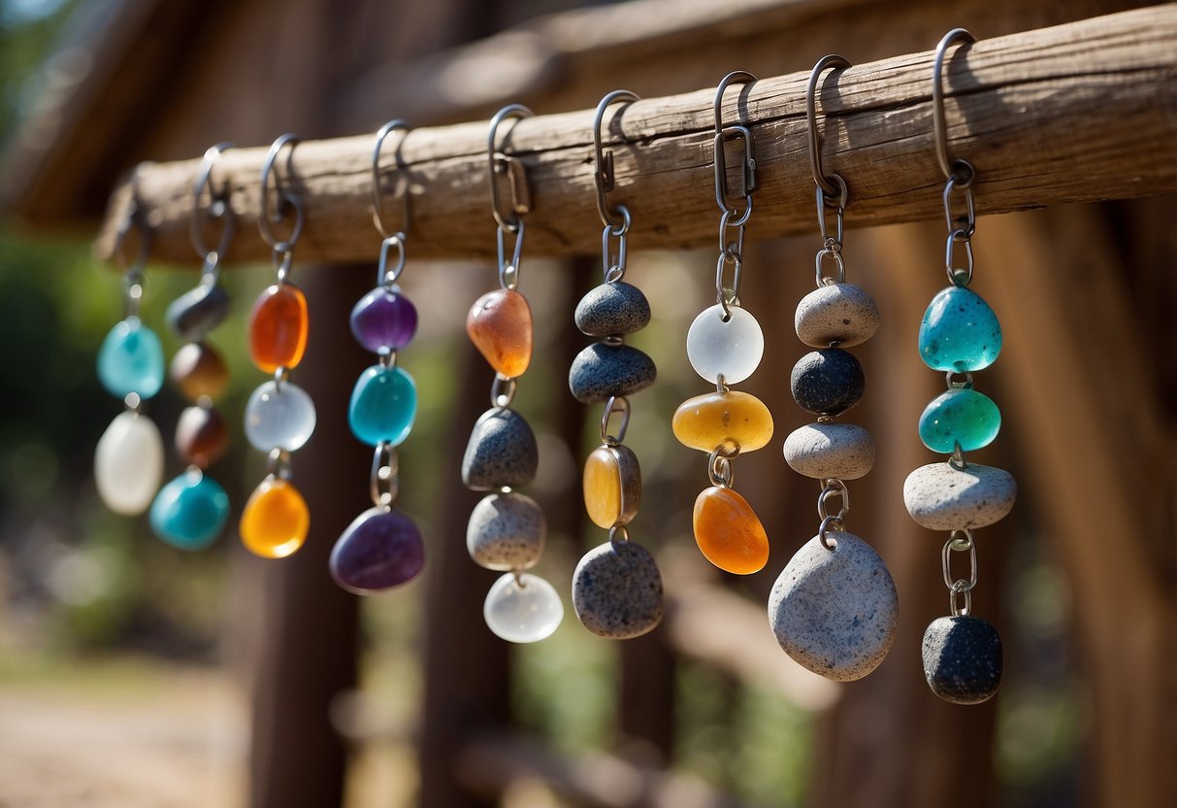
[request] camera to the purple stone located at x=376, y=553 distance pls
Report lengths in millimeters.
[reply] 490 mm
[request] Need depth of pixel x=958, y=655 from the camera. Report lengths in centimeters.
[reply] 40 cm
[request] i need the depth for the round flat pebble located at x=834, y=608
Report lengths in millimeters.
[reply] 404 mm
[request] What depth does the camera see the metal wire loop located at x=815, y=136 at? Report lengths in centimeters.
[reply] 43 cm
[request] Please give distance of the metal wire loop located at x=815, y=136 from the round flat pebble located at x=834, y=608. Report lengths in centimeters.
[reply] 12 cm
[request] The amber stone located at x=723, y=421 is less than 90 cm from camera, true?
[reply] yes
